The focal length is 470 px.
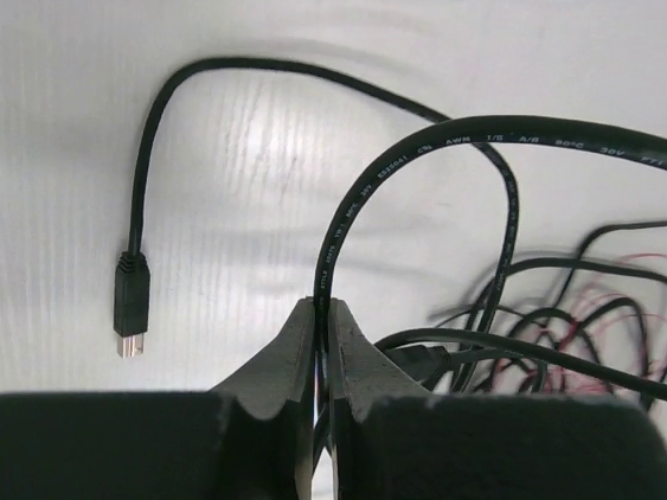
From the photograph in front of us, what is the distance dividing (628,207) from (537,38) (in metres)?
0.15

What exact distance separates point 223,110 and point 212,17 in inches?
1.52

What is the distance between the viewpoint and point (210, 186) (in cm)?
22.1

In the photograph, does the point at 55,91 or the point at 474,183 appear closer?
the point at 55,91

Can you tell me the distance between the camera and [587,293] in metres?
0.34

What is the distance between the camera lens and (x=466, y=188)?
273 mm

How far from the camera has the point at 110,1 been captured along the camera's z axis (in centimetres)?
18.3

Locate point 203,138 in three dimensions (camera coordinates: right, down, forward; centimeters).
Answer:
(-6.0, -5.1, 21.2)

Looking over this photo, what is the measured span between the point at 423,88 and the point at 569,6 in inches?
3.91

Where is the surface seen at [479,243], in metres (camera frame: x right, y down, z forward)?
(0.091, -0.004, 0.290)

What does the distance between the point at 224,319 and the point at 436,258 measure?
0.13 m

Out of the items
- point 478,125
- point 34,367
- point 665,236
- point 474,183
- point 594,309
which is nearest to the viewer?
point 478,125

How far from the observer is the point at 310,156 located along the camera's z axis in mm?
234

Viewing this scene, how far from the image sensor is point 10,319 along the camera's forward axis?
20.8 centimetres

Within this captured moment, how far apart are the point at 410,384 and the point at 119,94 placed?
0.584ft

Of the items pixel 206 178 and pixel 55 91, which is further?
pixel 206 178

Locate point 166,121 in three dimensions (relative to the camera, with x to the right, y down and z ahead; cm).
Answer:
(-7.4, -5.7, 20.5)

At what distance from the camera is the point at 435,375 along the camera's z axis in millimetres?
303

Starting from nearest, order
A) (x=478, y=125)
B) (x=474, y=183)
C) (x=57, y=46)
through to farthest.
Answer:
1. (x=478, y=125)
2. (x=57, y=46)
3. (x=474, y=183)

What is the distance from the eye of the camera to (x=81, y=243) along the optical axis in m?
0.21

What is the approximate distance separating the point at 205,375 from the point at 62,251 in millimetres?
97

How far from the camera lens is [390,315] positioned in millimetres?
284

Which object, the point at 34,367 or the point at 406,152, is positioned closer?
the point at 406,152
